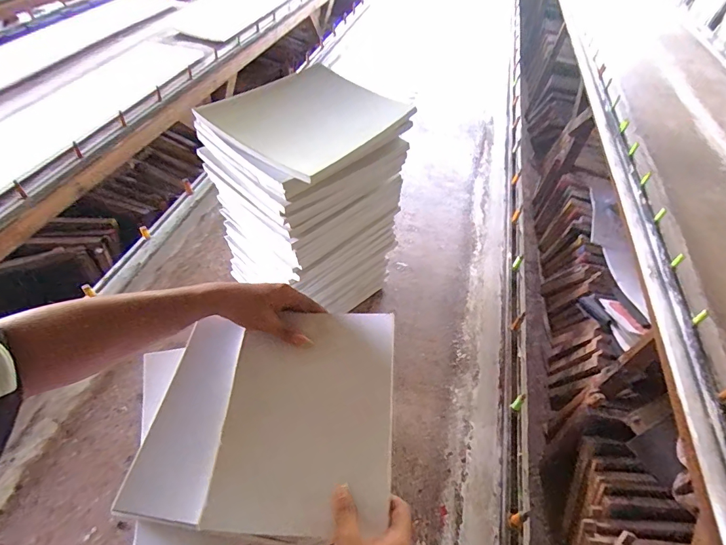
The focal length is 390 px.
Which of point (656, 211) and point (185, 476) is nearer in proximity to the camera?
point (185, 476)

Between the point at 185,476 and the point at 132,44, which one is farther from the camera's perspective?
the point at 132,44

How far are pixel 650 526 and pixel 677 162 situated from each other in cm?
110.4

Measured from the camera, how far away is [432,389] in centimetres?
77.6

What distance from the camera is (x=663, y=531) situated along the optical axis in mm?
1024

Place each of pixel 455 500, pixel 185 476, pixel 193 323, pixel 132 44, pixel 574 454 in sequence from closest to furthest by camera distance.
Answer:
pixel 185 476, pixel 193 323, pixel 455 500, pixel 574 454, pixel 132 44

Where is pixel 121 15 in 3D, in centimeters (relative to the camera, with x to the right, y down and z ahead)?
(-108.3, -115.3, 176.8)

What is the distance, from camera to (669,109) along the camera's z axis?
1.517 m

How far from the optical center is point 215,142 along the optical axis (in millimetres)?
592

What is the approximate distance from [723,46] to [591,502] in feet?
7.392

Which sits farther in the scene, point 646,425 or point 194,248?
point 646,425

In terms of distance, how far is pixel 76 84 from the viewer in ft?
4.013

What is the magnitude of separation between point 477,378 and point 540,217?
156.7 cm

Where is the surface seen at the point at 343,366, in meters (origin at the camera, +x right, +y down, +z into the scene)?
(-0.027, 0.129, 0.541)

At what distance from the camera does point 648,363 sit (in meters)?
1.113

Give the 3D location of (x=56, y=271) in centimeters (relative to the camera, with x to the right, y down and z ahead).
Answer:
(-99.6, -0.3, 127.9)

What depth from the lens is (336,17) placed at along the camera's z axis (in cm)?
229.4

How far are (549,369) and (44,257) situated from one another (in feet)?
6.109

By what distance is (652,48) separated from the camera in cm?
186.8

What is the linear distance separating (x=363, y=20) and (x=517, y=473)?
1.929 meters

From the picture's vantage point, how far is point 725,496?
26.84 inches

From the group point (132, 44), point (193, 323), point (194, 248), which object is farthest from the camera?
point (132, 44)

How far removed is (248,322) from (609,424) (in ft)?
3.808
